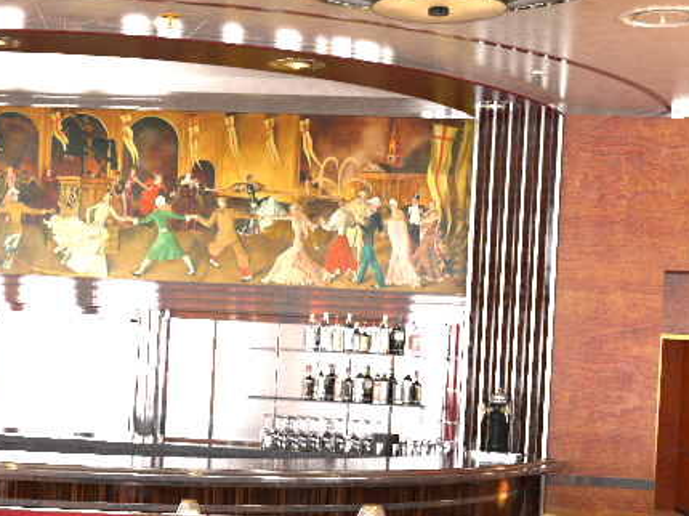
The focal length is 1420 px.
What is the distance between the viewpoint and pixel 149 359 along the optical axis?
10.9m

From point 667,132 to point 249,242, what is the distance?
3.15 metres

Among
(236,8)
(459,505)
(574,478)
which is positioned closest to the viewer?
(236,8)

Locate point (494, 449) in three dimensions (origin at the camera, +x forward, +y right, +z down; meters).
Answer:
(10.50, 1.08, 1.40)

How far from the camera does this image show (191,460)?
28.1ft

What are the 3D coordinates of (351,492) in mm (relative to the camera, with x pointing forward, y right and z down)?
(8734, 45, 1441)

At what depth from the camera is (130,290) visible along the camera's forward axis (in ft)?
35.9

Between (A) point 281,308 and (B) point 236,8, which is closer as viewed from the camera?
(B) point 236,8

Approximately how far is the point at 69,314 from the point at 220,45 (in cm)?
346

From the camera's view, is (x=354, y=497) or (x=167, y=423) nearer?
(x=354, y=497)

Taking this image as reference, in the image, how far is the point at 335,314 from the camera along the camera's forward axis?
10944 mm

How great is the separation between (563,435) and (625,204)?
1.74m

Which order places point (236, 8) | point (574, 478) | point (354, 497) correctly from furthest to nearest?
point (574, 478), point (354, 497), point (236, 8)

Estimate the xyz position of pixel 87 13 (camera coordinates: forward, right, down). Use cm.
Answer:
(803, -146, -139)

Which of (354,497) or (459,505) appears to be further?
(459,505)

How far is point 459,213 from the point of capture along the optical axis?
11017mm

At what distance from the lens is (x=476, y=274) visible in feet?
35.7

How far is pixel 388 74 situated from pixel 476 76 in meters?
0.63

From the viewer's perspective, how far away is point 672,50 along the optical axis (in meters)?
8.68

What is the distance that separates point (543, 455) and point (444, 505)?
1.49 meters

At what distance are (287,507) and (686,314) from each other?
408cm

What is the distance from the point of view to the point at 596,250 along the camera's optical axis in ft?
35.1

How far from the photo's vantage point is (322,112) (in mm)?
10991
